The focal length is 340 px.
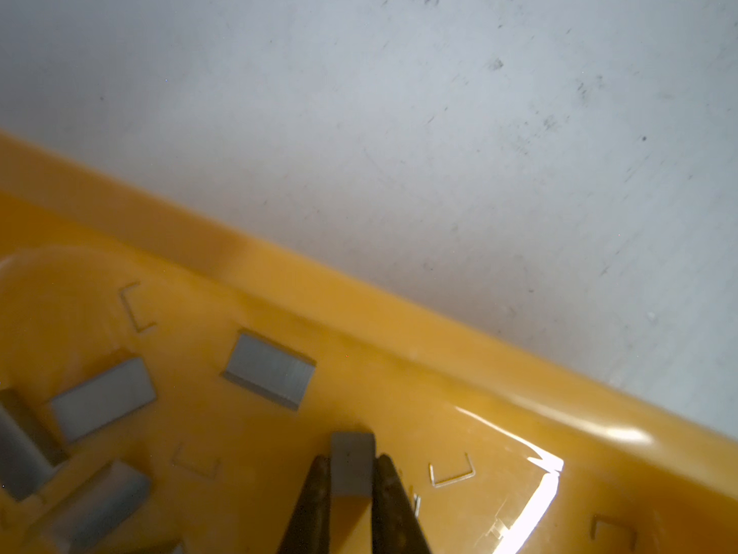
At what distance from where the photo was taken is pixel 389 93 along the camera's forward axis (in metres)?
0.106

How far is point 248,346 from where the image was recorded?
0.315 ft

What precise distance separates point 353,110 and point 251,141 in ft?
0.106

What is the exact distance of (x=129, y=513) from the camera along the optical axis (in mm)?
90

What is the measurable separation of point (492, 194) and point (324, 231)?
0.053 m

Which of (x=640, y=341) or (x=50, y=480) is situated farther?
(x=640, y=341)

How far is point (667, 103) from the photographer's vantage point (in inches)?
4.48

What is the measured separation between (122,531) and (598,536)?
0.135 metres

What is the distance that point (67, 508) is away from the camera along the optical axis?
8.6 cm

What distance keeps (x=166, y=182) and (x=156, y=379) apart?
2.12 inches

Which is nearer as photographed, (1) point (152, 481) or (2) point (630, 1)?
(1) point (152, 481)

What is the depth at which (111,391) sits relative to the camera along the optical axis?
0.297 feet

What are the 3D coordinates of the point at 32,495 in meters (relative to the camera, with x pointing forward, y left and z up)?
(0.089, 0.092, -0.056)

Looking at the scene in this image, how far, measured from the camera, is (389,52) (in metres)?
0.106

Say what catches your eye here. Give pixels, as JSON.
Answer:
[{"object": "yellow tray", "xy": [340, 284]}]

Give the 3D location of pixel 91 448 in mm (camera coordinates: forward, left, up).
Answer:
(92, 78, -45)

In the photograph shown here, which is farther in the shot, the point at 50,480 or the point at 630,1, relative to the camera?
the point at 630,1

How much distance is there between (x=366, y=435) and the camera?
98 mm
